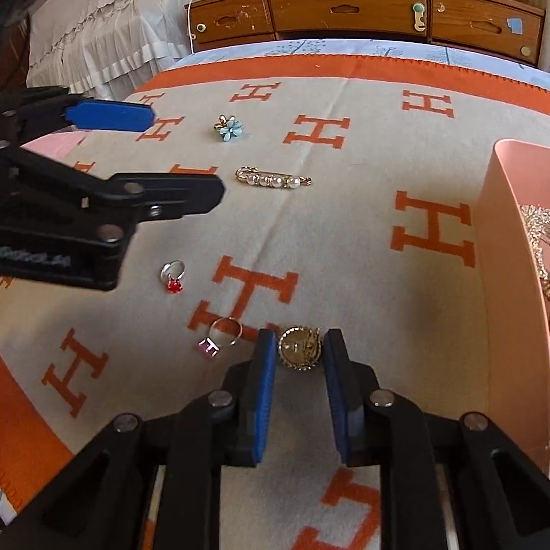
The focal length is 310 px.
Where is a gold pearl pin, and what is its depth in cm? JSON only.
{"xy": [272, 178], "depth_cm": 20.0}
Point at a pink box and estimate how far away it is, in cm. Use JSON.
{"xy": [508, 294], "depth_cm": 10.3}
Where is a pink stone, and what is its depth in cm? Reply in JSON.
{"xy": [219, 335], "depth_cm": 14.2}
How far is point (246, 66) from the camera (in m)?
0.35
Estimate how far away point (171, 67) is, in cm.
43.8
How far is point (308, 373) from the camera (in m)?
0.12
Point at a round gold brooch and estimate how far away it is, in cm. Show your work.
Location: (298, 347)
Endpoints: (300, 325), (300, 370)
Size in the image = 370 - 325 = 45 px
Physical size ~ 1.9 cm
Distance from the camera = focal length * physical size / size in the image = 310 * 1.9 / 45 = 13.1 cm
